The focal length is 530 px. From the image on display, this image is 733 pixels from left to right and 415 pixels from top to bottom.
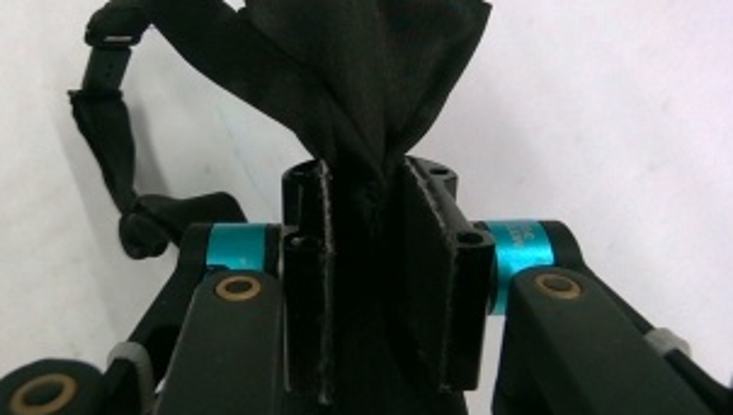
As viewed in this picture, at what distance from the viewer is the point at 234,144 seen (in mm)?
166

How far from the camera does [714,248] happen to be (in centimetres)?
16.5

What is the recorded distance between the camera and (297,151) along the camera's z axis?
166 mm

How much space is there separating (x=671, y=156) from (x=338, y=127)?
130 mm

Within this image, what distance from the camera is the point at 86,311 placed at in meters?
0.154

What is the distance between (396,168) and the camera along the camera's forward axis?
0.088 m

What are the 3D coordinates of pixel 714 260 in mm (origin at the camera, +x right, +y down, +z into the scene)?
(100, 15, 164)

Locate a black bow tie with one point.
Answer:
[367, 49]

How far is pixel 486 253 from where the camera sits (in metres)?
0.074

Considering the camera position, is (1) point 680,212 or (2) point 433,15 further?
(1) point 680,212

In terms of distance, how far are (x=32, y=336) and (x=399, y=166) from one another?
133mm

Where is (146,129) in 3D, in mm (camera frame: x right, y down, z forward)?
(-72, -25, 165)

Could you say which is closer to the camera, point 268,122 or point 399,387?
point 399,387

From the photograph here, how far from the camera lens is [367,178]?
0.084m

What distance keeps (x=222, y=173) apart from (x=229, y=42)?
3.29 inches

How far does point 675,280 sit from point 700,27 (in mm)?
82

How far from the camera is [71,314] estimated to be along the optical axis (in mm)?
154
